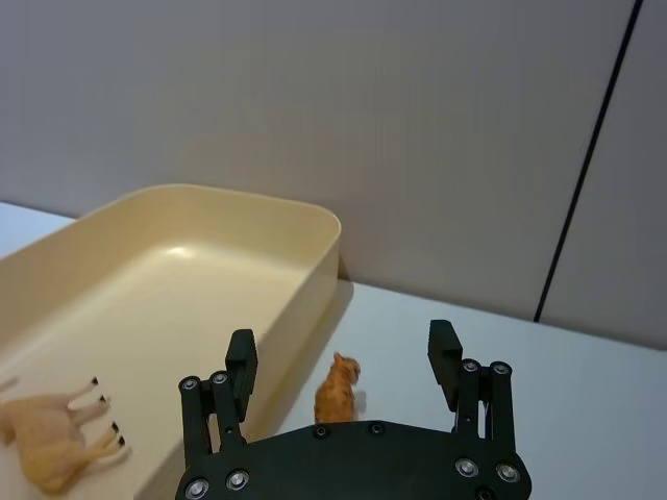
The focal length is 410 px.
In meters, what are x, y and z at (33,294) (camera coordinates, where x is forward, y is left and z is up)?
(0.361, 0.269, -0.039)

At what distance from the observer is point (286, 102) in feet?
1.217

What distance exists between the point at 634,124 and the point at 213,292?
0.390 m

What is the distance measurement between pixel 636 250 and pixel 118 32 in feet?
1.661

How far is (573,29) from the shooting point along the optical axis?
0.279m

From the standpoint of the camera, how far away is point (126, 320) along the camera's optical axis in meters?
0.387

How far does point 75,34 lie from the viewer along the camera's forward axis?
1.344 feet

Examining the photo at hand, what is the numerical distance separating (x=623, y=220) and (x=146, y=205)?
0.455m

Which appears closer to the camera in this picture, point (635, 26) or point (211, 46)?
point (635, 26)

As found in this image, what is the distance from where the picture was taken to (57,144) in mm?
497

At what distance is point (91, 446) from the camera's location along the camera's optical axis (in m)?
0.274

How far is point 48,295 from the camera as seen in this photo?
1.221 ft

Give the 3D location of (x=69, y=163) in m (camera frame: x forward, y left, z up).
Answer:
(0.507, 0.333, 0.109)

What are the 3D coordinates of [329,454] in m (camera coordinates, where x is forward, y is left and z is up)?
(0.106, 0.002, -0.053)

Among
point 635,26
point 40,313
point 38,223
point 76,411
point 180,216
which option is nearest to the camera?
point 635,26

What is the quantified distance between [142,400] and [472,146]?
33.2 cm

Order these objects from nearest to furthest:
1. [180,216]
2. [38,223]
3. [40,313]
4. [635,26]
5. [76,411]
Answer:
[635,26], [76,411], [40,313], [180,216], [38,223]

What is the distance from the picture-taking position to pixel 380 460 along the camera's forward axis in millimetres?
104

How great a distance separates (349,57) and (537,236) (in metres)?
0.220

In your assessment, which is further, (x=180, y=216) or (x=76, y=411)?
(x=180, y=216)

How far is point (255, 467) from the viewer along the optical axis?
103mm

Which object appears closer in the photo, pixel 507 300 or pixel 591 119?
pixel 591 119

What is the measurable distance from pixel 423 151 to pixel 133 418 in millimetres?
312
